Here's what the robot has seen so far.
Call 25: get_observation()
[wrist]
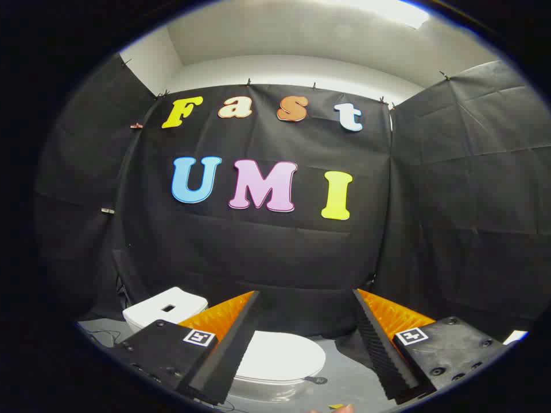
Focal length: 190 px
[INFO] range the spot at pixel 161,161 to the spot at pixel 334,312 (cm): 158.1
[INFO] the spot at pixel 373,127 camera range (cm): 106.5
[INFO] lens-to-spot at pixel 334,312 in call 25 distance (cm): 94.0
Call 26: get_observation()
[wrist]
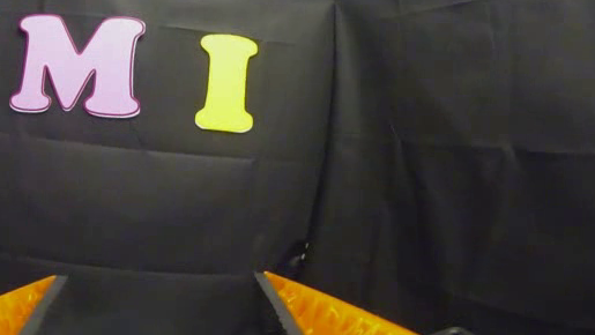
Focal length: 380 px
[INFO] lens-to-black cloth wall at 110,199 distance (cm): 90.0
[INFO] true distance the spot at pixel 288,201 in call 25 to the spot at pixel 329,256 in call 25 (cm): 41.6
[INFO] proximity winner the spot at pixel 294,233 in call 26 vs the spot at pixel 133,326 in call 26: spot at pixel 133,326 in call 26
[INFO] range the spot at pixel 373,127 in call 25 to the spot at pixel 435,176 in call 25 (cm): 61.3
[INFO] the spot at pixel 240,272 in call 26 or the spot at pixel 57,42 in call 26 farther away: spot at pixel 240,272 in call 26
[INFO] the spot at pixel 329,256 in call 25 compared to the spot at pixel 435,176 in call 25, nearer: spot at pixel 435,176 in call 25
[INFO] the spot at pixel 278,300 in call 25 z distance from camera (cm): 94.6
